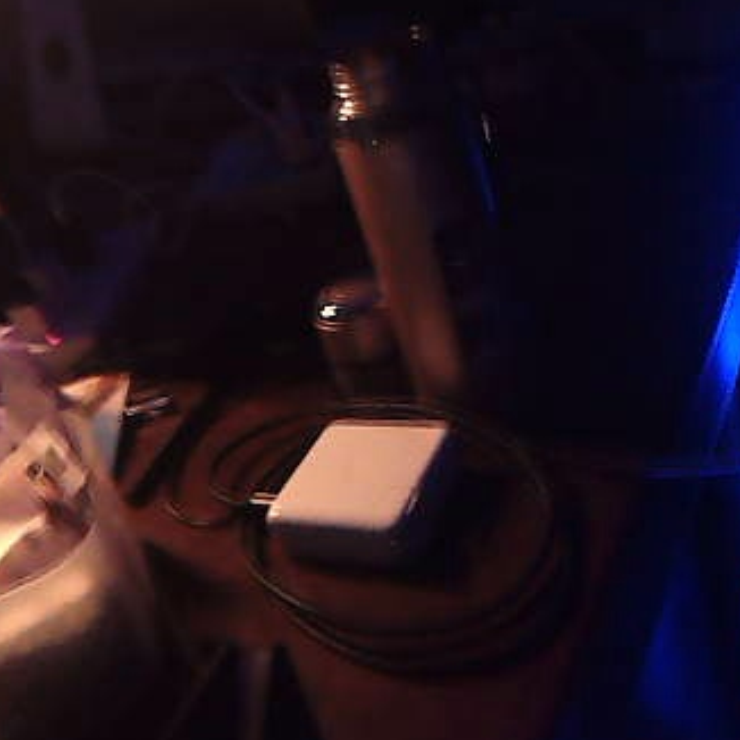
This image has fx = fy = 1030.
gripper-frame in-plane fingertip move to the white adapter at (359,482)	0.01 m to the right; 0.29 m down
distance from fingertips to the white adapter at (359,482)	0.44 m
